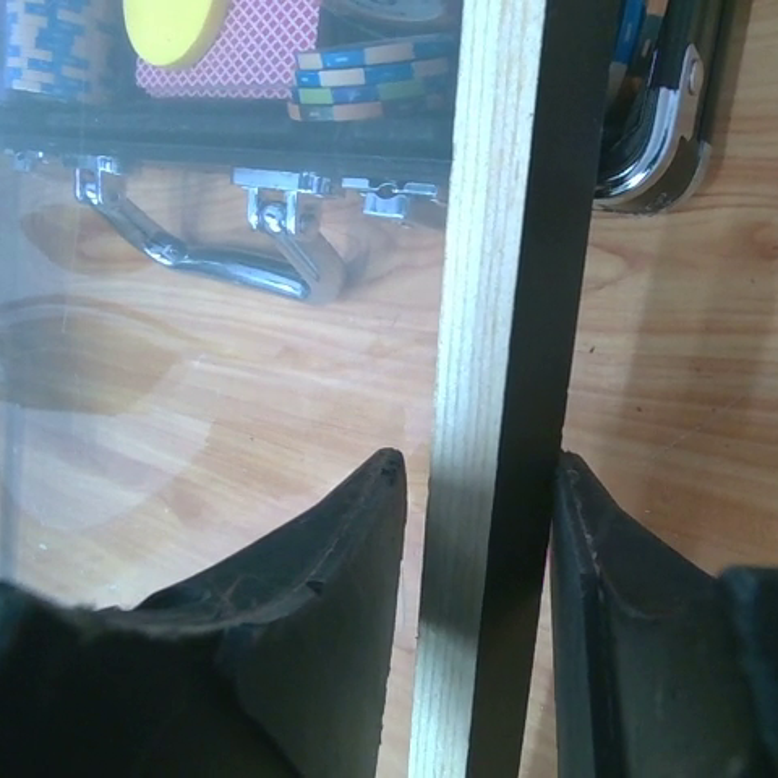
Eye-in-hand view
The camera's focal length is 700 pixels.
the yellow disc side relative to gripper (left/right):
left
